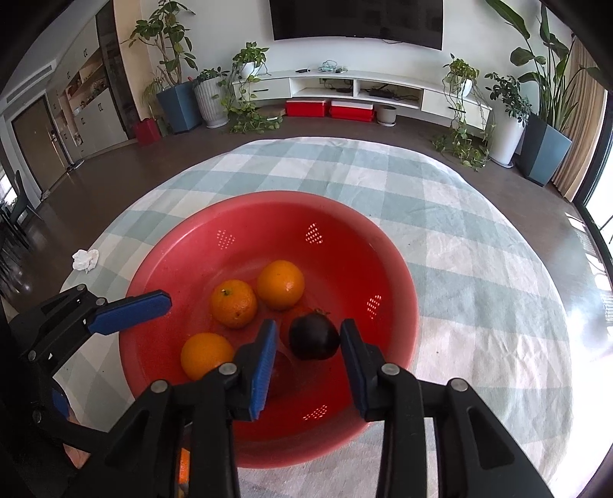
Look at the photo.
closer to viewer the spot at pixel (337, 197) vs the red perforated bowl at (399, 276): red perforated bowl at (399, 276)
